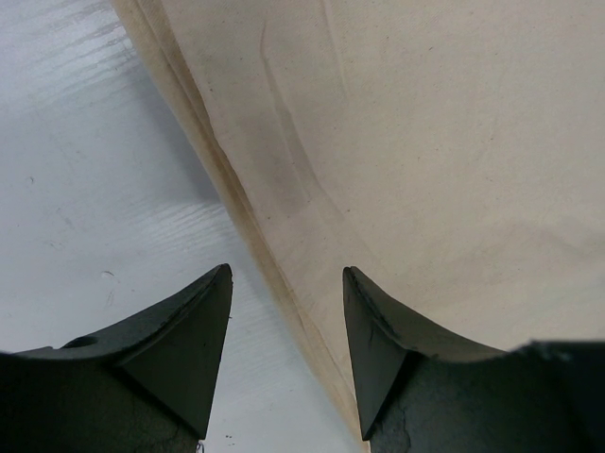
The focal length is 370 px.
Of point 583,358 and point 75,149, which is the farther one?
point 75,149

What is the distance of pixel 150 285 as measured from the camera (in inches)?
7.57

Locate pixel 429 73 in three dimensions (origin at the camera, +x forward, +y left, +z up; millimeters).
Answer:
(165, -58, 71)

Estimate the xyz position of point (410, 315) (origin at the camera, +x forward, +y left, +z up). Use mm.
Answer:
(93, -28, -21)

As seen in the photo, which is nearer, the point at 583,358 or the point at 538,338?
the point at 583,358

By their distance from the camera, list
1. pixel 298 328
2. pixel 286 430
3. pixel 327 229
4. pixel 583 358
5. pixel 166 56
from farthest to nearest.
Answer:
pixel 286 430 > pixel 298 328 > pixel 327 229 > pixel 166 56 > pixel 583 358

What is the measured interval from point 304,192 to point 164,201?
6.6 cm

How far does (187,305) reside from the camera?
9.9 centimetres

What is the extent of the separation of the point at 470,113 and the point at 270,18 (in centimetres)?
10.4

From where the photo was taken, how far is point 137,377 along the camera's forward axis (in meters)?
0.065

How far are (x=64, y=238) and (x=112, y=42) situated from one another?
0.293ft

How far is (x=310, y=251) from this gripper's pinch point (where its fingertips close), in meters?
0.051

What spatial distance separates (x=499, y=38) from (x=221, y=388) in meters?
0.249

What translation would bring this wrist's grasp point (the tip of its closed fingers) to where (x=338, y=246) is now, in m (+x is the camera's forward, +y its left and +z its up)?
(0.052, -0.026, 0.008)

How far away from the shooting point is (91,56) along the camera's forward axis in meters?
0.136

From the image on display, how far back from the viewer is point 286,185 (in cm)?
17.7

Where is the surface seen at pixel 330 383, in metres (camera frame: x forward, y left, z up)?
(0.260, -0.021, -0.107)

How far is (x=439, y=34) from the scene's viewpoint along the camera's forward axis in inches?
6.20

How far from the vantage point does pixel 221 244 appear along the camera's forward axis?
0.189m

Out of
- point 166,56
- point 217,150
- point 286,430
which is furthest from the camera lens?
point 286,430

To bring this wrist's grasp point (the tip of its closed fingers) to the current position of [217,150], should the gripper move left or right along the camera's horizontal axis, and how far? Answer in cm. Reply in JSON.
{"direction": "left", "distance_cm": 3.1}

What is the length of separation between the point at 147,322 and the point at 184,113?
0.311 ft

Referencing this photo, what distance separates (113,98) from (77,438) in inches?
5.10

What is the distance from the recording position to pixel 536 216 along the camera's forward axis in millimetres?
222

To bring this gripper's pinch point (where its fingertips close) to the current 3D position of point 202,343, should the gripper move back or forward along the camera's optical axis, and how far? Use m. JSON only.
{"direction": "back", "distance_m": 0.043}

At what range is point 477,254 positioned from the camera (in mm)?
228
